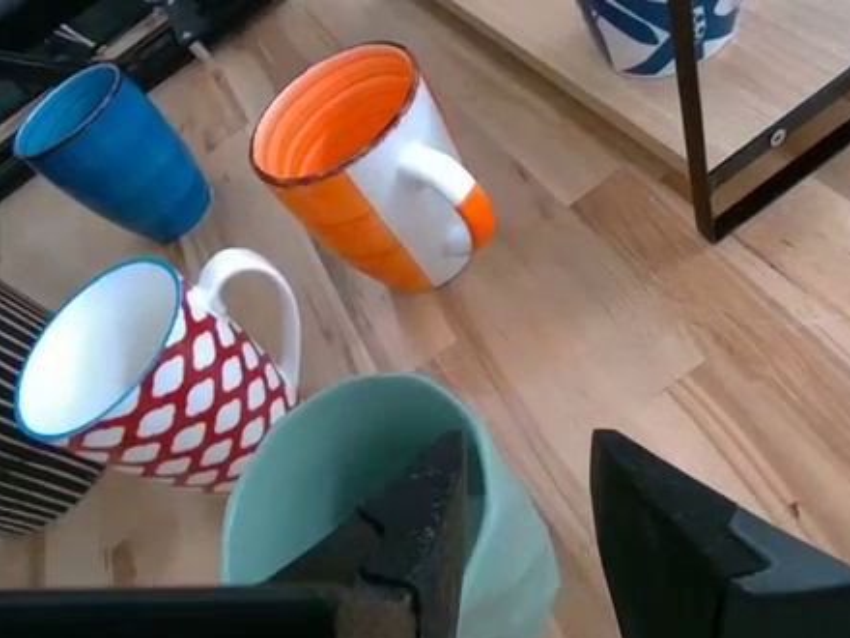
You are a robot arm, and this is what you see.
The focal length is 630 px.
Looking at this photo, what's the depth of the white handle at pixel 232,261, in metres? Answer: About 0.264 m
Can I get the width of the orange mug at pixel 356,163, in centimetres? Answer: About 7.4 cm
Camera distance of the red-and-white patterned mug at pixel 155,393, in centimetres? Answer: About 23.3 cm
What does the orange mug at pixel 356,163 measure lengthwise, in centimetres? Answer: About 12.0 cm
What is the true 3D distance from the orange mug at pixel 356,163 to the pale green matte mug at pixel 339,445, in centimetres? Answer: About 11.4 cm
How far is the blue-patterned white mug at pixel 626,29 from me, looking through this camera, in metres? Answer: About 0.272 m
